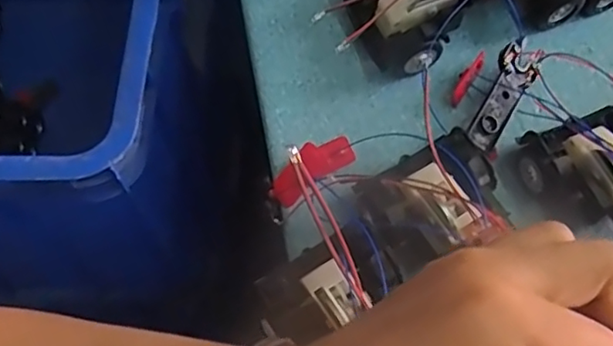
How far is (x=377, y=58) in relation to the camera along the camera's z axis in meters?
0.393

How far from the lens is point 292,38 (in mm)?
408

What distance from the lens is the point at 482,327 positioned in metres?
0.155

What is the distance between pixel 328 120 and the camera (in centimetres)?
37.9

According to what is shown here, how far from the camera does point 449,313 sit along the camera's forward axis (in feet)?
0.527

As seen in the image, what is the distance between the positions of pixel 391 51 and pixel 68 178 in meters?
0.221

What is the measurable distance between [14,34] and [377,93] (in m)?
0.677

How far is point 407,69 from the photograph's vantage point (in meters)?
0.380

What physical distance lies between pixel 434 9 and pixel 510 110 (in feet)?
0.262

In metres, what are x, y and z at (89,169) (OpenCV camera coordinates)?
(-0.137, -0.002, 0.375)

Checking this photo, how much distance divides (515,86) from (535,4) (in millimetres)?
70

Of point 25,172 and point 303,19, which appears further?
point 303,19

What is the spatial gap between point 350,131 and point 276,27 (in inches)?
3.76

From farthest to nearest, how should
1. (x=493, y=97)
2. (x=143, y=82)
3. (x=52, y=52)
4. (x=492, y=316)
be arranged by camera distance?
(x=52, y=52), (x=143, y=82), (x=493, y=97), (x=492, y=316)

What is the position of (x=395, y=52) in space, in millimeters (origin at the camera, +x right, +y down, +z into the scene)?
(58, -78, 382)

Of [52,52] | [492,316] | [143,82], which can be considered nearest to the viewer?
[492,316]

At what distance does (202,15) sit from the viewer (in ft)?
2.007

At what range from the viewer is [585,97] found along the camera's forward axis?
0.390 meters

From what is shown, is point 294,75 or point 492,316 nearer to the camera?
point 492,316

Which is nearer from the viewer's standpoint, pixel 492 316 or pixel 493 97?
pixel 492 316

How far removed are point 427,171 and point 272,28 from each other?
155mm

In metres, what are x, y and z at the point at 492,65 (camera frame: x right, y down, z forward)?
(0.126, -0.073, 0.399)

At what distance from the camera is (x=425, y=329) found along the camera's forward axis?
0.163 meters
